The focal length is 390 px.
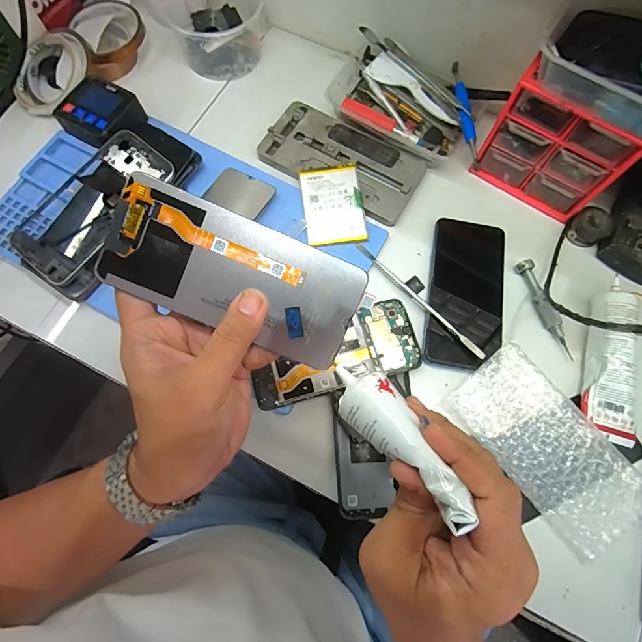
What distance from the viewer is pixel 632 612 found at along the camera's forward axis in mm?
320

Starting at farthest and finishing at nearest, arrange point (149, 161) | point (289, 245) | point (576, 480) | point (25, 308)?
1. point (25, 308)
2. point (149, 161)
3. point (576, 480)
4. point (289, 245)

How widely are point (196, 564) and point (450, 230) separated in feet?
1.312

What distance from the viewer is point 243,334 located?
8.81 inches

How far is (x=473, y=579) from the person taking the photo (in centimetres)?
17.9

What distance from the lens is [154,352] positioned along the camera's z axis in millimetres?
223

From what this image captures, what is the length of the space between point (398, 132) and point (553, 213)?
19.5cm

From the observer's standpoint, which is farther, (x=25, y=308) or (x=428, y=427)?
(x=25, y=308)

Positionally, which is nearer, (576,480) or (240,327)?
(240,327)

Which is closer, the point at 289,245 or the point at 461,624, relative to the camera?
the point at 461,624

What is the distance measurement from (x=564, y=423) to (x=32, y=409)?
4.501 feet

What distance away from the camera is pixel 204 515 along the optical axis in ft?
1.535

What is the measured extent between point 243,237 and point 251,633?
0.269 metres

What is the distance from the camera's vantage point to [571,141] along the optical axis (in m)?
0.363

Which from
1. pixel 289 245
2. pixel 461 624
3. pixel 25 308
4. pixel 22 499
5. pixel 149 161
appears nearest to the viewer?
pixel 461 624

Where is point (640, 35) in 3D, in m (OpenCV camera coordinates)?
(0.274, -0.245, 0.331)

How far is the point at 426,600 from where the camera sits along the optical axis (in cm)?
18.6

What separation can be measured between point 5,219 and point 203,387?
14.36 inches

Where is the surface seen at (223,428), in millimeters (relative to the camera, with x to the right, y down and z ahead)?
(-56, 62, 220)

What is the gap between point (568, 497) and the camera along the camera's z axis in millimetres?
332

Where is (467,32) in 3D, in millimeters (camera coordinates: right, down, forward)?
(156, -307, 411)

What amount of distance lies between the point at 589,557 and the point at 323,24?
2.083 feet

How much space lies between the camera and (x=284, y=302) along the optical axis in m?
0.243
